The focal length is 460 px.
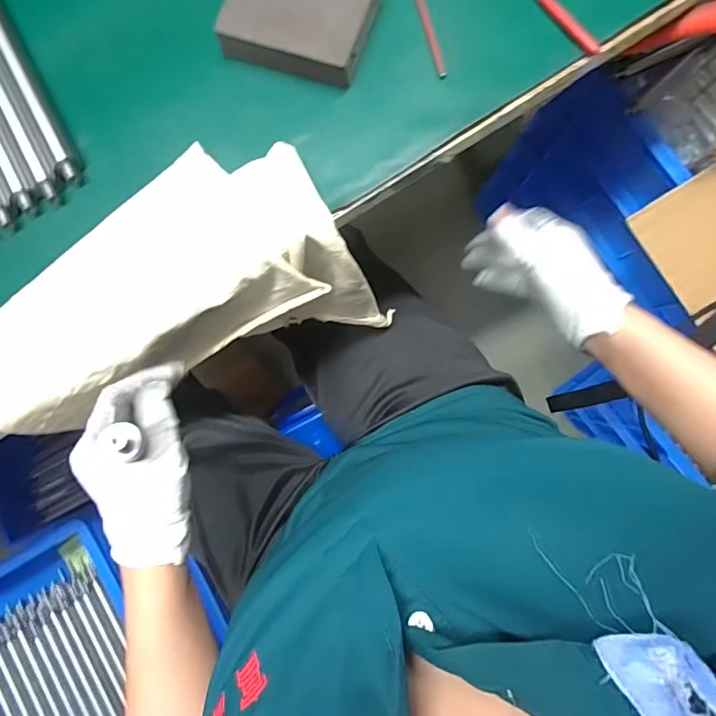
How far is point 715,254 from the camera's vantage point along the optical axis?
49.9cm

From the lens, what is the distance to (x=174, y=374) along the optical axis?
0.283 metres

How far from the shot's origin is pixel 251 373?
962mm

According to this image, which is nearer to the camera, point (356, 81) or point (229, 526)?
point (356, 81)

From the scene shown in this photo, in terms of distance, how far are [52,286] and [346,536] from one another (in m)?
0.266

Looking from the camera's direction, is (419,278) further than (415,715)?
Yes

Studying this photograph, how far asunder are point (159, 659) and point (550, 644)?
0.255 meters

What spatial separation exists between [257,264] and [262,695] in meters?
0.237

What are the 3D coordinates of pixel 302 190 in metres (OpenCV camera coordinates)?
(-0.039, -0.112, 0.300)

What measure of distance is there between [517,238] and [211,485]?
37.6 centimetres

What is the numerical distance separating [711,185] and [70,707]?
1.051m

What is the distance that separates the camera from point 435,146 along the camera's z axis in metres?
0.309

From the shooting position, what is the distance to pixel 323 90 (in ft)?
1.035

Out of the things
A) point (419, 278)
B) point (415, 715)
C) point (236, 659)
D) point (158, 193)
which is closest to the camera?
point (415, 715)

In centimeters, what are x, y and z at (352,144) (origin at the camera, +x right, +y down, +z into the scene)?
(-0.6, -14.7, 31.0)

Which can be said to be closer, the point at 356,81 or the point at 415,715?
the point at 415,715

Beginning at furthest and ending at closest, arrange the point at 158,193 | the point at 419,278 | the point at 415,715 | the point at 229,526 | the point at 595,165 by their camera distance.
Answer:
the point at 419,278 > the point at 595,165 > the point at 229,526 > the point at 158,193 > the point at 415,715

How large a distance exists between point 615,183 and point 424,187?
52.3 centimetres

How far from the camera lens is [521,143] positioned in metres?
0.736

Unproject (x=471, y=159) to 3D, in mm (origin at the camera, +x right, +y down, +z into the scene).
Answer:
(251, -451, 1057)

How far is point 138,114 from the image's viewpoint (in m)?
0.318

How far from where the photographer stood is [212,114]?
1.055 feet

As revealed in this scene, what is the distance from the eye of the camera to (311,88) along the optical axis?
0.316 m
